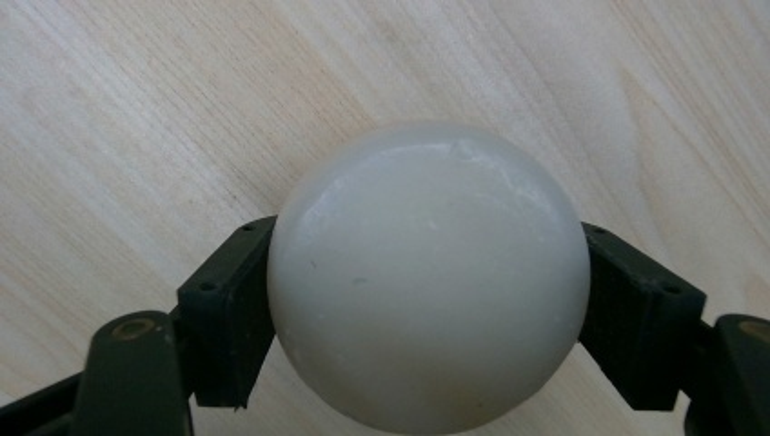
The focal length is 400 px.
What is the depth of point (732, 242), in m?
0.135
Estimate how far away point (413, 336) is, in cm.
6.7
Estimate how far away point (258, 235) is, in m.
0.083
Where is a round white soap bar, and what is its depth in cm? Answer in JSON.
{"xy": [429, 267], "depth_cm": 6.5}
